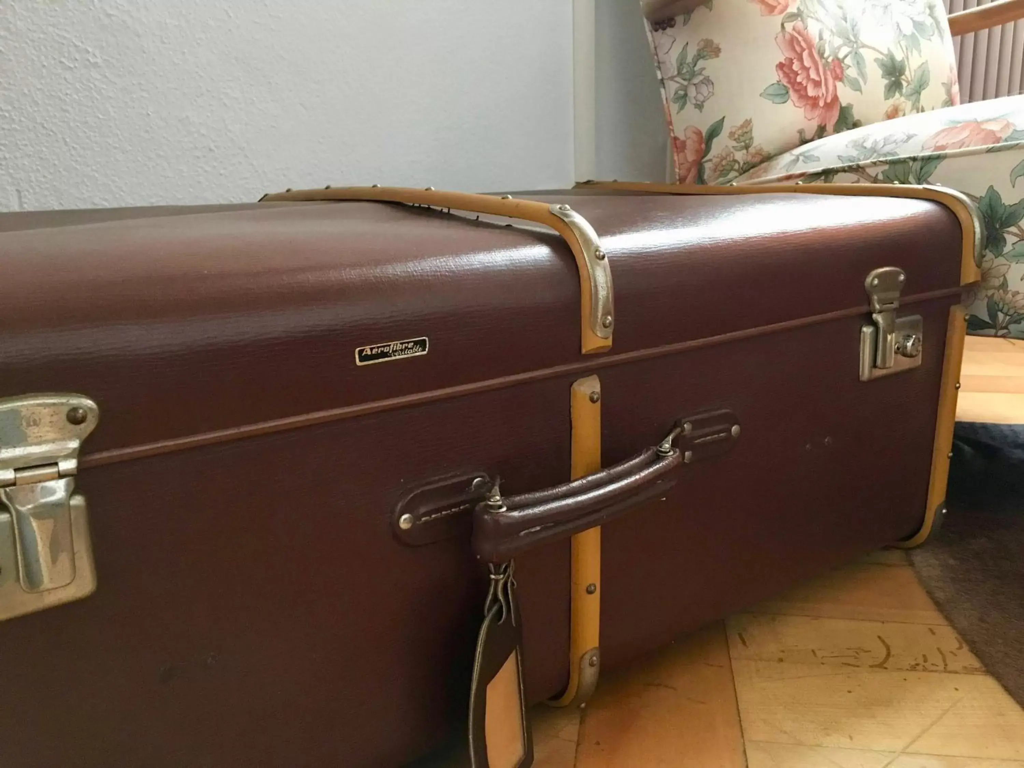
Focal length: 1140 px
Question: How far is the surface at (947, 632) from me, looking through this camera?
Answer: 813mm.

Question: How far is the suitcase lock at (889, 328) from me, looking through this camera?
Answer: 806mm.

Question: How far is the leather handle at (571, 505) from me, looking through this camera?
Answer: 621mm.

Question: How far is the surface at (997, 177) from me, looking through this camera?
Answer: 884mm.

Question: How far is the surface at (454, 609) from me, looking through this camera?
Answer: 636mm.

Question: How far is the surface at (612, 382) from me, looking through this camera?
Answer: 671mm.

